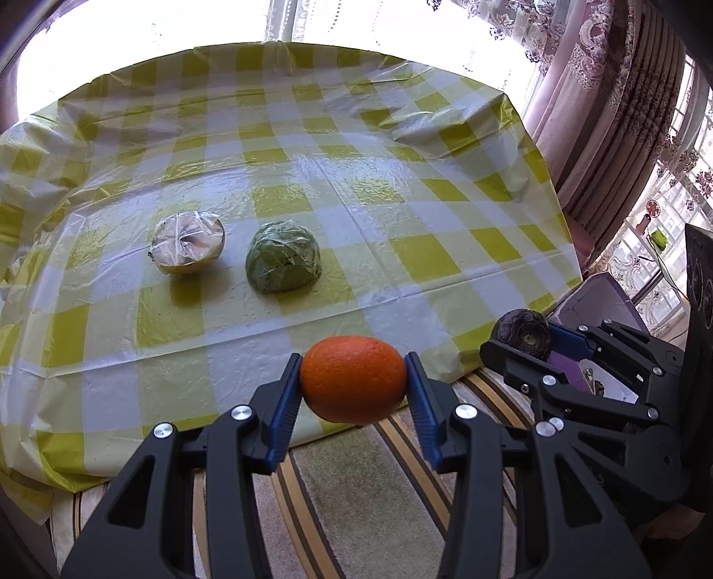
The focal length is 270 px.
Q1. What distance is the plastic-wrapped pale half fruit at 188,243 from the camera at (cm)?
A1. Roughly 17.2 cm.

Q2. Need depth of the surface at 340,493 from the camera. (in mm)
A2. Close to 112 mm.

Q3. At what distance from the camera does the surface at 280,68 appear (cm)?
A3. Its depth is about 41.1 cm.

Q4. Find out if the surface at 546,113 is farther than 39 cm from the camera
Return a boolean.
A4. True

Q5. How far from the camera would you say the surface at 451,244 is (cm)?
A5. About 27.2 cm.

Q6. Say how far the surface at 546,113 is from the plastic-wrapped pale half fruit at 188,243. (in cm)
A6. I'd say 123.5 cm.

